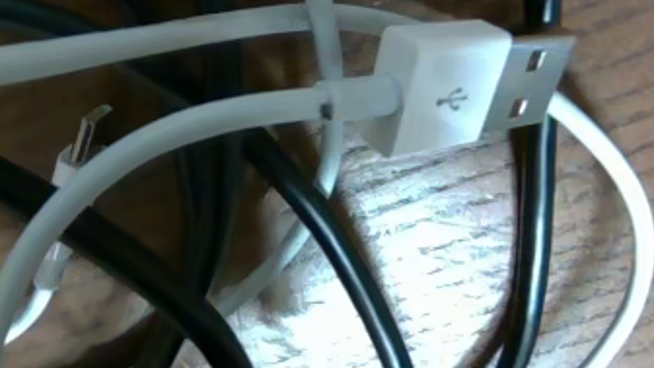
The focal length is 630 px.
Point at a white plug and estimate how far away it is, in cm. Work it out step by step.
Location: (475, 74)
Edge pixels: (461, 23), (470, 141)
Size in the image = √((470 - 461)² + (141 - 23)²) = 118 px
Real size ≈ 1.4 cm
Distance = focal length · real size / size in the image = 630 · 1.4 / 118 = 7.5 cm
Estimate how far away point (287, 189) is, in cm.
8.8
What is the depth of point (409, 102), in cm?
6.8
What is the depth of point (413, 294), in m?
0.11
